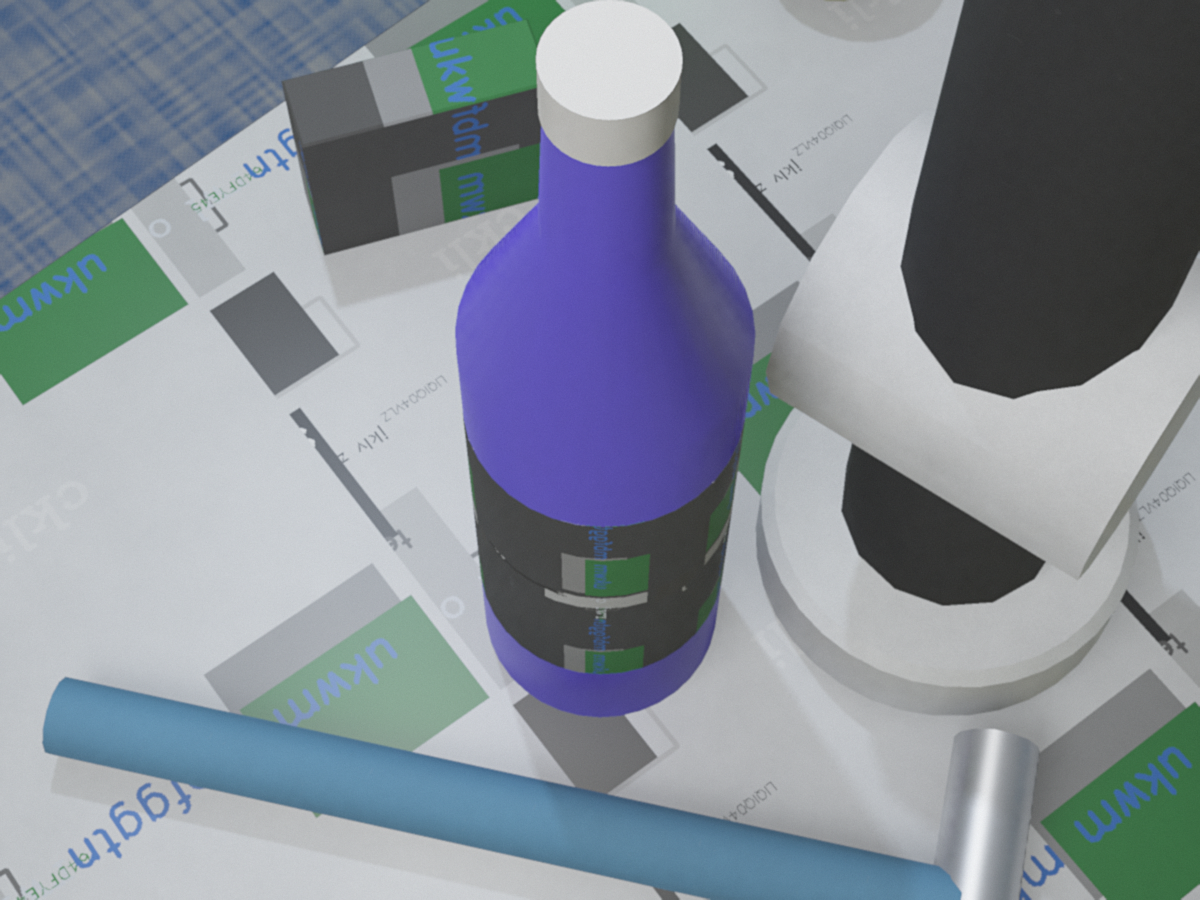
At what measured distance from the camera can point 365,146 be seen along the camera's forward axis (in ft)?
2.398

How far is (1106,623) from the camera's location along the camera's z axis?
697mm

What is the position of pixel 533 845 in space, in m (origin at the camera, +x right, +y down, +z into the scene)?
(-0.020, 0.120, 0.668)

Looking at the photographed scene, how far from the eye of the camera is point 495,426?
54.7 centimetres

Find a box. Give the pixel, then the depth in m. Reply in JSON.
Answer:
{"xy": [418, 136], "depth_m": 0.735}

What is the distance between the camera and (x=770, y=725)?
0.707m

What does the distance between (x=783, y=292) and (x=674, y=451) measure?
0.806ft

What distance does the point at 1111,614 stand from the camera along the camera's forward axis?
691mm

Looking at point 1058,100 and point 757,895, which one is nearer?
point 1058,100

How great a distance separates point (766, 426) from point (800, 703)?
0.100 meters

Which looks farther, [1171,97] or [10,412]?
[10,412]

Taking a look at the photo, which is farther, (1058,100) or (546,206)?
(546,206)

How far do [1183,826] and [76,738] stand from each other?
0.346 meters

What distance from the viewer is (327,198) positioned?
2.463 feet

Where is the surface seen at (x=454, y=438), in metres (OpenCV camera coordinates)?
(-0.050, -0.004, 0.751)

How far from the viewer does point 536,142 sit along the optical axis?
2.494 ft

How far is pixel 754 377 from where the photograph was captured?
2.501ft

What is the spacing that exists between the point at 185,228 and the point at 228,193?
21 mm
